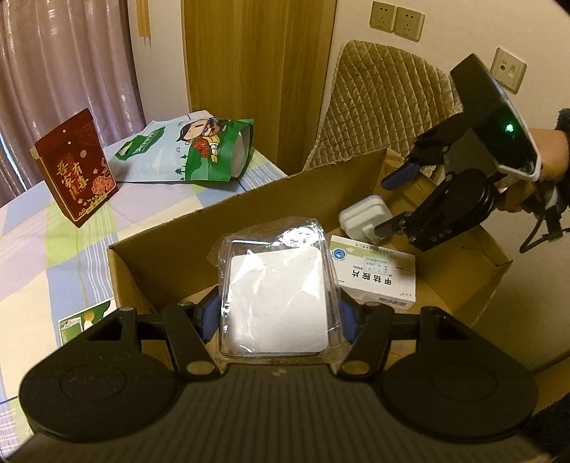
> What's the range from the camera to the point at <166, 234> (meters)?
Relative to the camera, the point at <166, 234> sits at a depth of 0.216 m.
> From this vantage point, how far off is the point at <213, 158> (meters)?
The depth of the point at <213, 158> is 0.394 m.
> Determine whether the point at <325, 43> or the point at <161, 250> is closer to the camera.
Depth-wise, of the point at <325, 43> and the point at <161, 250>, the nearer is the point at <161, 250>.
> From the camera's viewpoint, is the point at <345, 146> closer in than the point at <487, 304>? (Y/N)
N
